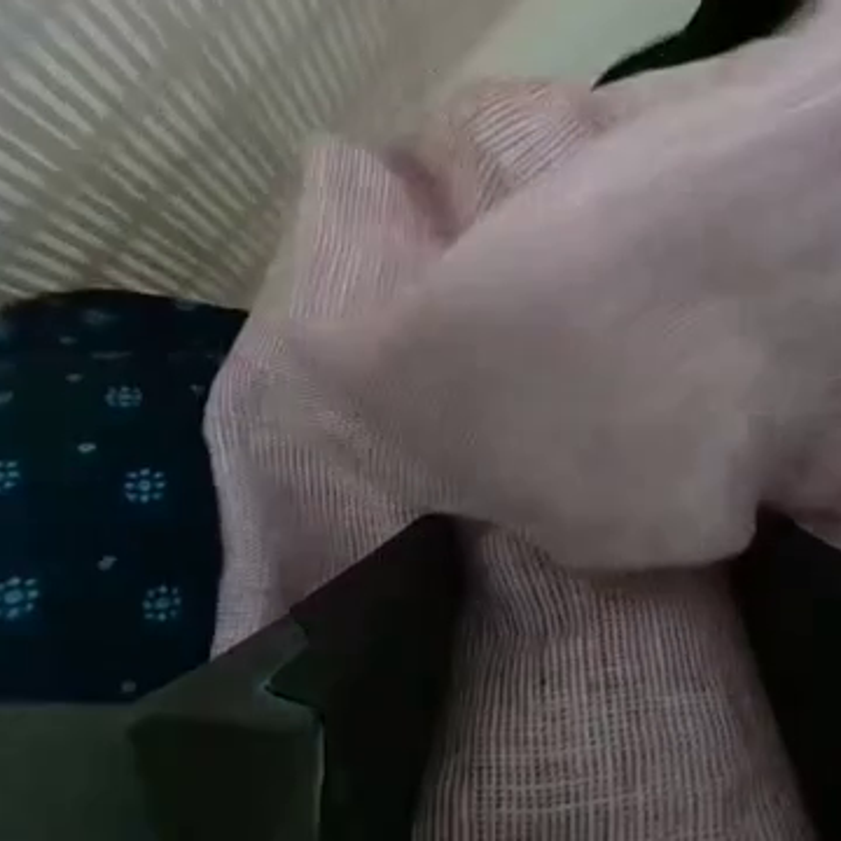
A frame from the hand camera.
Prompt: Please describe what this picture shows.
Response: The picture shows a crumpled, pale pink, finely striped cloth between the dark jaws of a gripper, with a dark blue patterned fabric to the left and a light striped surface behind.

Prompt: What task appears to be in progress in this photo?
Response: A gripper appears to be handling a piece of fabric.

Prompt: If the end effector should aim straight at the pink garment at x=561, y=505, what in-plane move is needed? (Unit: millimeters)
Response: 6 millimeters left; 12 millimeters up.

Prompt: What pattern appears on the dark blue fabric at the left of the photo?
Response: Small light-blue floral motifs

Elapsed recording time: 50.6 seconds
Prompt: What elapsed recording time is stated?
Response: The stated elapsed recording time is 50.6 seconds.

